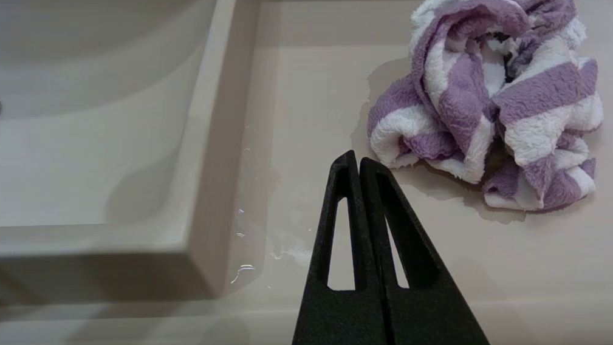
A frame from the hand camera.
(1) which is deeper the surface at column 353, row 47 or the towel at column 486, row 104
Solution: The surface at column 353, row 47.
(2) which one is more distant the surface at column 93, row 97 or the table at column 611, row 255
Solution: The surface at column 93, row 97.
(3) Next, the distance between the towel at column 486, row 104 and the table at column 611, row 255.
Solution: 4.5 inches.
(4) Can you tell me whether the surface at column 497, row 105 or the surface at column 303, row 132 is closer to the camera?
Solution: The surface at column 497, row 105.
(5) What's the length of the vector from the surface at column 497, row 105 to the surface at column 303, row 132?
Solution: 5.3 inches.
(6) Looking at this photo, what's the depth of the surface at column 75, row 237?
Solution: 7.3 inches.
